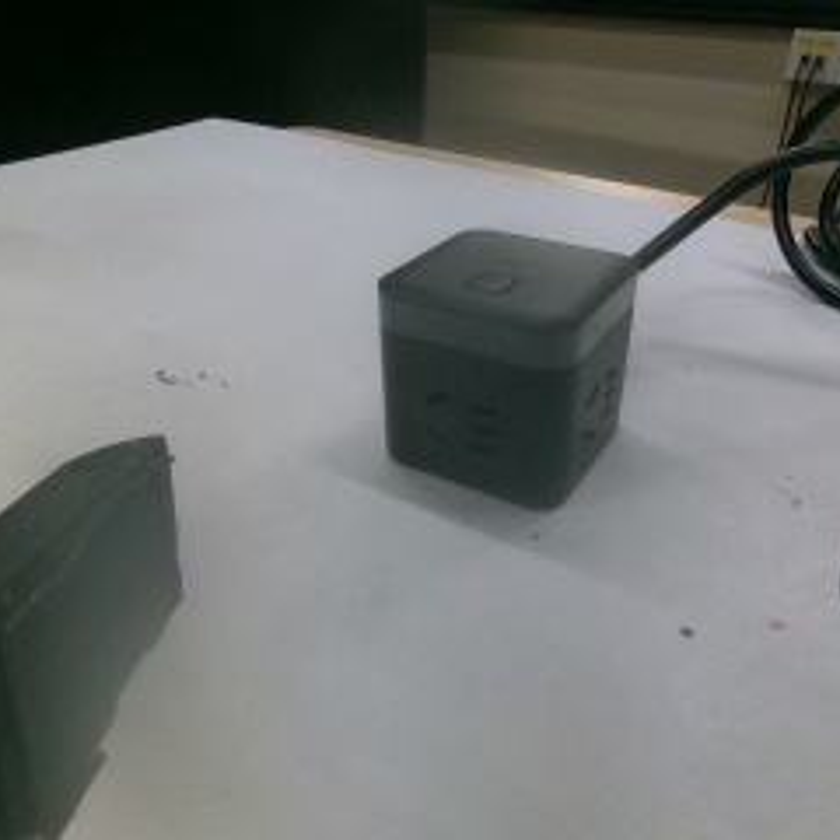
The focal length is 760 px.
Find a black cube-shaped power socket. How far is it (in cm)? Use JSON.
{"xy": [505, 306], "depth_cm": 19.2}
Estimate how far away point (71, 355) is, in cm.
29.7
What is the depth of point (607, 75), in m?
1.483
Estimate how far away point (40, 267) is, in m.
0.375
